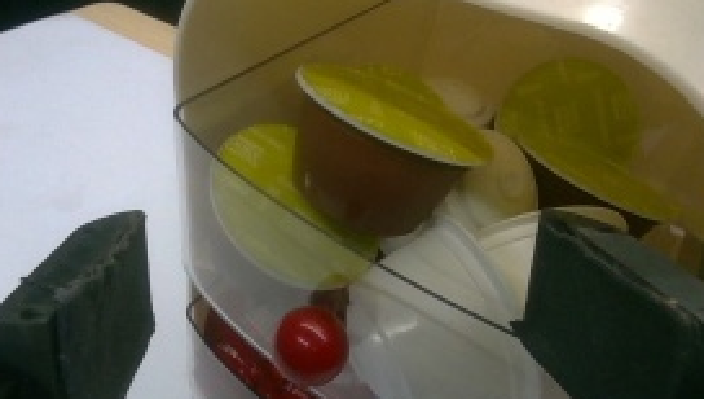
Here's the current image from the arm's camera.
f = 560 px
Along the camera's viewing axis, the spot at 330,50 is 7.3 inches out.
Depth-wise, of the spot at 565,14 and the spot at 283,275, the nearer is the spot at 565,14.
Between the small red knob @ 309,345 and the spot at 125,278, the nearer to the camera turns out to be the spot at 125,278.
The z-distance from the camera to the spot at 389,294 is 5.3 inches.
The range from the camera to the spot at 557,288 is 3.5 inches.
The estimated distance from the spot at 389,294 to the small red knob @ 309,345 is 0.9 inches.
